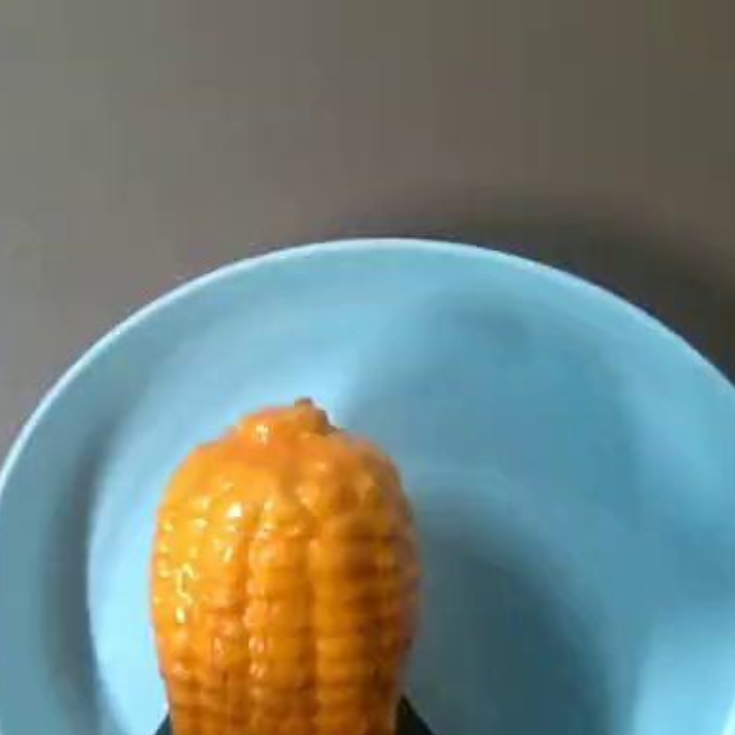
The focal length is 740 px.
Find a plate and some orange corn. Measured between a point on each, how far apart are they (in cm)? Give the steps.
Plate: at (633, 608), depth ≈ 16.3 cm
Orange corn: at (283, 589), depth ≈ 10.7 cm
Gap in the image plane ≈ 7.4 cm
Depth gap = 16.3 - 10.7 = 5.6 cm
Total distance = √(gap in the image plane² + depth gap²) = √(7.4² + 5.6²) = 9.3 cm
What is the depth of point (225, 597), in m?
0.11
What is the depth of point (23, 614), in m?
0.17
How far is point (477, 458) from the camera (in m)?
0.16
